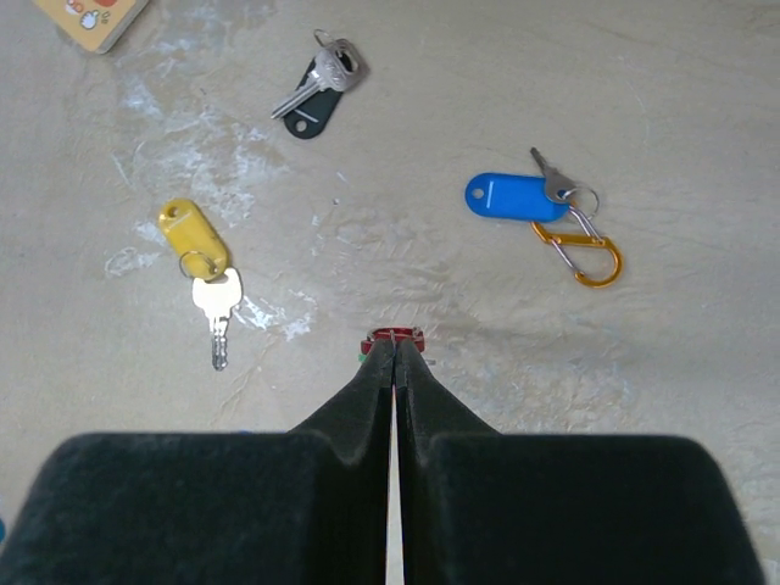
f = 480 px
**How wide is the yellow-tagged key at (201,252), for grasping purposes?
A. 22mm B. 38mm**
A. 22mm

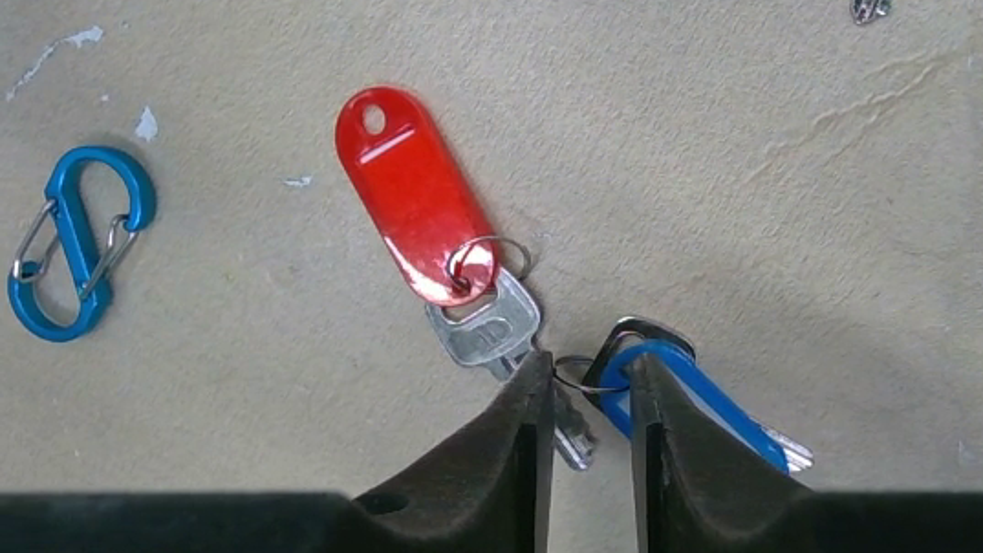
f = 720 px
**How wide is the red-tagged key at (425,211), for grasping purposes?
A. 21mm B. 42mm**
A. 21mm

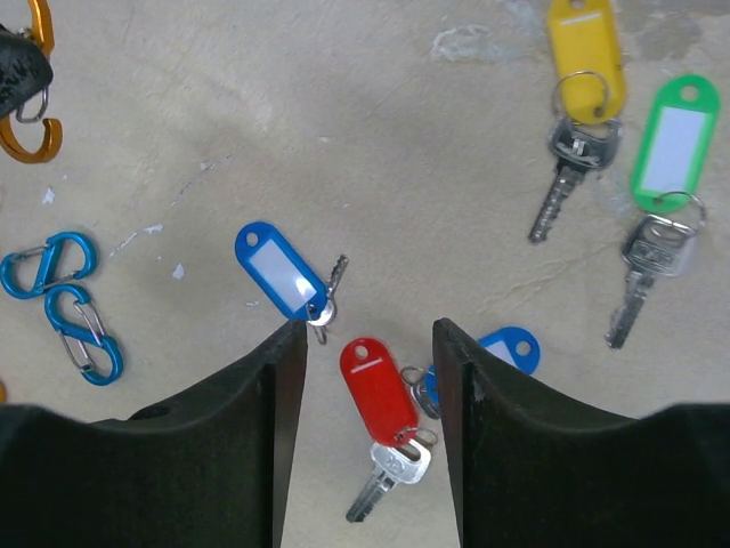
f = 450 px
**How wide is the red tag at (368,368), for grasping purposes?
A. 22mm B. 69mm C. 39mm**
A. 22mm

